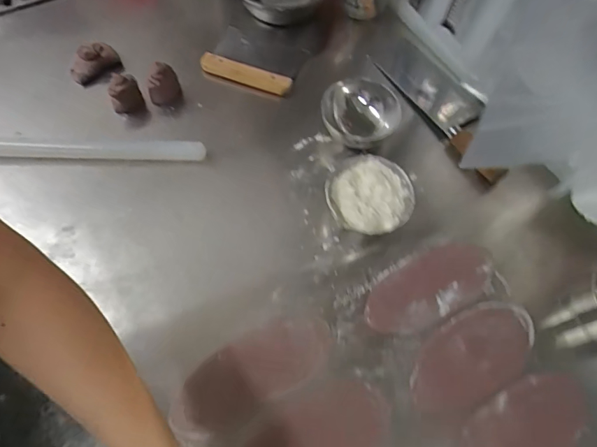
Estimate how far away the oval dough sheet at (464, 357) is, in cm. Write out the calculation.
Edges: (413, 398), (529, 317)
Physical size ≈ 17.0 cm
Size in pixels = sqrt((529 - 413)^2 + (398 - 317)^2) = 141 px
Focal length ≈ 420 px
Distance = focal length * physical size / size in pixels = 420 * 17.0 / 141 = 50.6 cm
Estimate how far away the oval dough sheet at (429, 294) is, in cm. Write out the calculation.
Edges: (367, 323), (490, 255)
Physical size ≈ 17.9 cm
Size in pixels = sqrt((490 - 367)^2 + (323 - 255)^2) = 141 px
Distance = focal length * physical size / size in pixels = 420 * 17.9 / 141 = 53.3 cm
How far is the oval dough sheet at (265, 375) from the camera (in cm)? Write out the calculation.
Edges: (185, 418), (327, 324)
Physical size ≈ 19.6 cm
Size in pixels = sqrt((327 - 185)^2 + (418 - 324)^2) = 170 px
Distance = focal length * physical size / size in pixels = 420 * 19.6 / 170 = 48.4 cm
